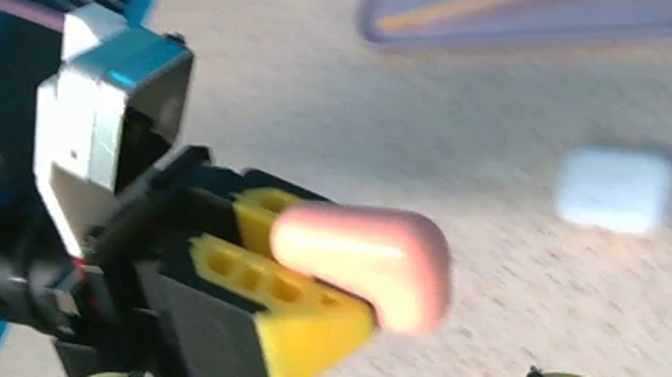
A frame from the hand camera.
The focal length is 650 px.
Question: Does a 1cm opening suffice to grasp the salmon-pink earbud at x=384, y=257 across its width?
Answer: No.

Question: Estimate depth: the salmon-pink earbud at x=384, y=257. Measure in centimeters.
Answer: Roughly 19.4cm.

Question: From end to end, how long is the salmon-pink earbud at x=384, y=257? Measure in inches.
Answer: Approximately 2.3in.

